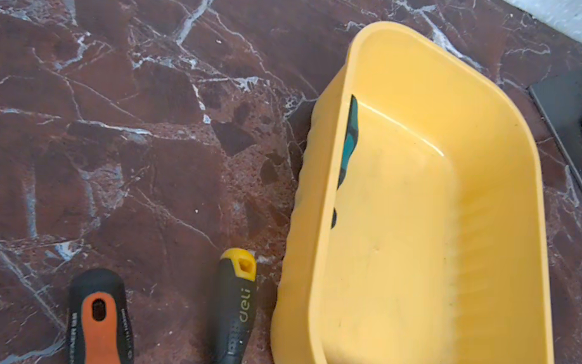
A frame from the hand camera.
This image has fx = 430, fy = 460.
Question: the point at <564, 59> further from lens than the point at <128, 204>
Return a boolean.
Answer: True

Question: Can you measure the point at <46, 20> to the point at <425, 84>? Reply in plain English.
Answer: About 0.261 meters, straight-line.

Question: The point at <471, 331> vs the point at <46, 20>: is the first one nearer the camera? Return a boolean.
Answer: False

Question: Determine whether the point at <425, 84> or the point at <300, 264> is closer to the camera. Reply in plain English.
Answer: It's the point at <300, 264>.

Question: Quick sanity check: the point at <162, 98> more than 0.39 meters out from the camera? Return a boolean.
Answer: False

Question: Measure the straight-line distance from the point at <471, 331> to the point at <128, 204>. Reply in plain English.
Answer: Roughly 0.243 meters.

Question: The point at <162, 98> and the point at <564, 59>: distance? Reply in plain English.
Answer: Best guess: 0.508 meters.

